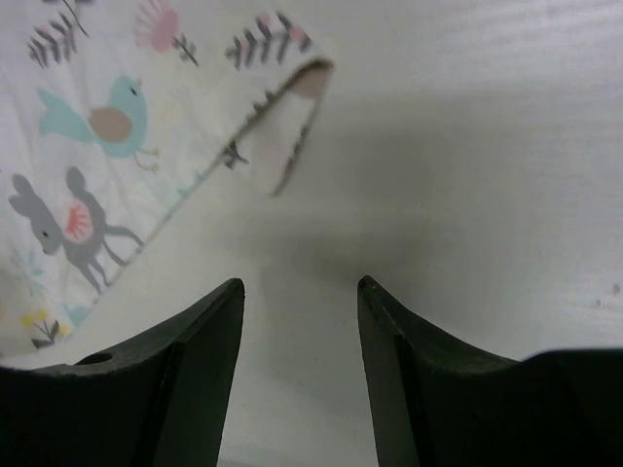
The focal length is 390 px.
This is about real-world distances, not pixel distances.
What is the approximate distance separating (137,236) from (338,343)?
0.365 feet

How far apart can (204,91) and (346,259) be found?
0.09 m

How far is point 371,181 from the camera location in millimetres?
135

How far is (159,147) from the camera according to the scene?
166 mm

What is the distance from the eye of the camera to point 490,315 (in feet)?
0.44

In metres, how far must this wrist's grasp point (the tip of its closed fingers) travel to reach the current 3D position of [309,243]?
0.02

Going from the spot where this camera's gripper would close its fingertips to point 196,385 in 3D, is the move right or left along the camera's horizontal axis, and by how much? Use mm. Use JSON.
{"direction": "left", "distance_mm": 22}

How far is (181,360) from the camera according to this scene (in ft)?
0.26

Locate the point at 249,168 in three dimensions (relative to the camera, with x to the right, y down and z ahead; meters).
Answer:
(-0.025, -0.027, 0.152)

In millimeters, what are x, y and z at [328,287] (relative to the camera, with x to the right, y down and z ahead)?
(6, 21, 157)

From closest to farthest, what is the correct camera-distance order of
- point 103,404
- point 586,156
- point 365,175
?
point 103,404
point 586,156
point 365,175

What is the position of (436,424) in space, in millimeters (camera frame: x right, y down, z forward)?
(18, 27, 55)

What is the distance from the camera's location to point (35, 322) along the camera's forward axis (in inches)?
10.15

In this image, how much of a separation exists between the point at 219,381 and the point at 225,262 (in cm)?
7.3

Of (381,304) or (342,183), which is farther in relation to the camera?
(342,183)

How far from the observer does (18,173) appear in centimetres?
21.0

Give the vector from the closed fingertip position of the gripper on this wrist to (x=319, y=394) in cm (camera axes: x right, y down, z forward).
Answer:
(0.8, 5.5, 3.0)

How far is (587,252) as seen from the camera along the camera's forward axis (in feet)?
0.38

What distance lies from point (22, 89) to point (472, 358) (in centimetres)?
22.7

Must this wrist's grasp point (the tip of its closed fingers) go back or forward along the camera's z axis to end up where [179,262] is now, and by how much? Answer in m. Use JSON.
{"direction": "forward", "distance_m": 0.036}

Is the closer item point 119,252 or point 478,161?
point 478,161

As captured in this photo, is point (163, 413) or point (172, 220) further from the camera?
point (172, 220)

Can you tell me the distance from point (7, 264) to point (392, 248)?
250mm

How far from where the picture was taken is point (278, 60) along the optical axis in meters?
0.13

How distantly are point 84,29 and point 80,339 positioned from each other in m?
0.18

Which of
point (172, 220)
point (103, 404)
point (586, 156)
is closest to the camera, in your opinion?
point (103, 404)

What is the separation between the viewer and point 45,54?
174 mm
